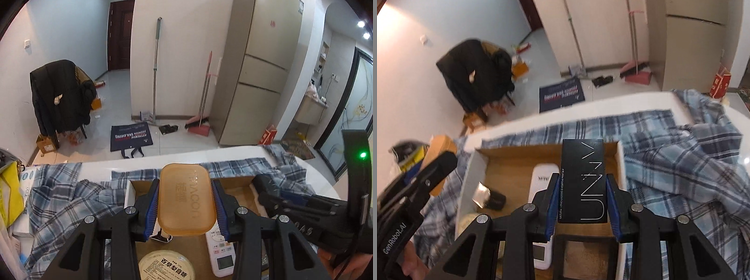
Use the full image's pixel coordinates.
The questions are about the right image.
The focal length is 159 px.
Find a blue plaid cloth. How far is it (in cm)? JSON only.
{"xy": [697, 171], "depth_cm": 14.9}
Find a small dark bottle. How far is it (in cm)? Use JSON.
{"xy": [495, 199], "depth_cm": 19.0}
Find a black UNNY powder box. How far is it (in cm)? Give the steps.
Position in the image: (583, 180)
Endpoints: (560, 181), (605, 181)
Span in pixels = 605 − 560 = 45 px
Real span ≈ 3.3 cm
Depth = focal length × real span / span in pixels = 159 × 3.3 / 45 = 11.7 cm
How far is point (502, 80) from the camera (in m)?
1.21
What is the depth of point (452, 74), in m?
0.93
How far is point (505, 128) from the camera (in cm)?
31.9
